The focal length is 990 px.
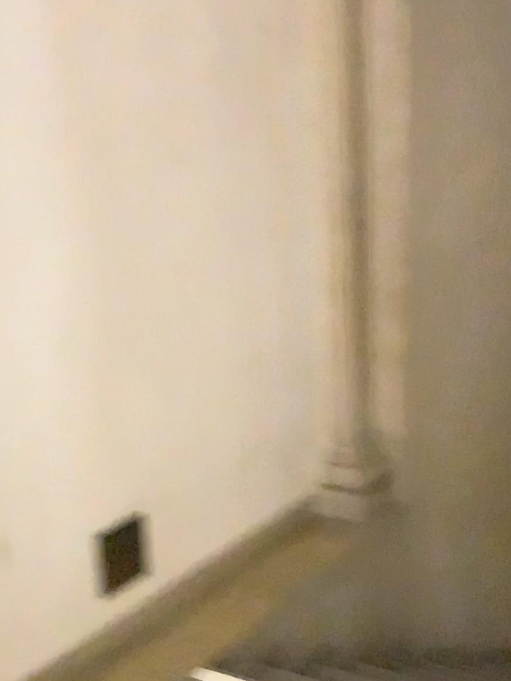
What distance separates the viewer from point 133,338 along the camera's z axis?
292cm

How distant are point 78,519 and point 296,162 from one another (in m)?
1.50

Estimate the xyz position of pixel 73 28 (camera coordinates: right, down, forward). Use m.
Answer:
(-0.47, -0.80, 2.63)

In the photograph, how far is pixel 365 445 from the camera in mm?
3872

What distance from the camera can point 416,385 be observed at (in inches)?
153

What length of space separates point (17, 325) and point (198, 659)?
44.7 inches

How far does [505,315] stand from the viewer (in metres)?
4.45

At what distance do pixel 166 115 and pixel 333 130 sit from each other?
0.90 meters

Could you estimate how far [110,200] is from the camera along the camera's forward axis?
9.16 feet

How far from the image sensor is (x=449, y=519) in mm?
4181

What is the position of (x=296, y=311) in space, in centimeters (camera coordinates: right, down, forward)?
(15, -11, 364)

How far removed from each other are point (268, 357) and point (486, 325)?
1.32m

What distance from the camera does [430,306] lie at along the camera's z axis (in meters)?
3.88

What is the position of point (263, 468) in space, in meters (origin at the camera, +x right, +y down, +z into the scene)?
(0.03, 0.46, 3.54)

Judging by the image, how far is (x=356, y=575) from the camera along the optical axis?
364 centimetres

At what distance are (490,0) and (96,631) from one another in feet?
9.67

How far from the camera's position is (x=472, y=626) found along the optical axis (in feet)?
14.3
